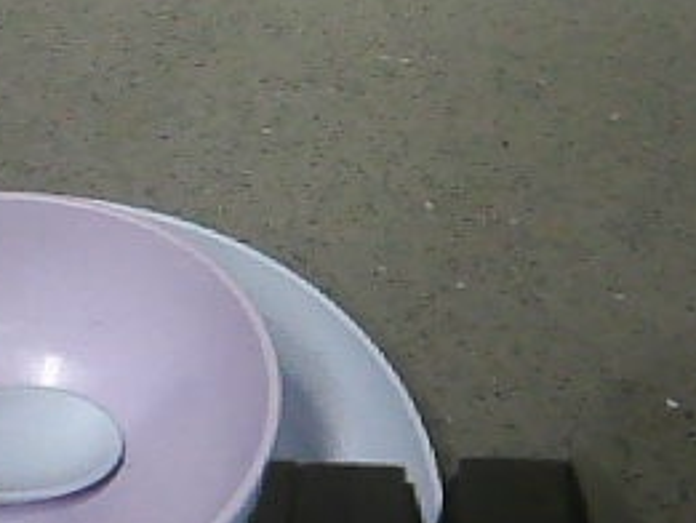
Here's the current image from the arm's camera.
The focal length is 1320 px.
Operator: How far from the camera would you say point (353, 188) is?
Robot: The distance from the camera to point (353, 188) is 47.2 cm.
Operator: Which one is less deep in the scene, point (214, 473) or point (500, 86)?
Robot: Depth-wise, of point (214, 473) and point (500, 86), the nearer is point (214, 473).
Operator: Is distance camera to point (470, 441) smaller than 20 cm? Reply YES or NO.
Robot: NO.
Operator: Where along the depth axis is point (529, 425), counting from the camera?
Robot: From where the picture was taken, point (529, 425) is about 40.0 cm away.
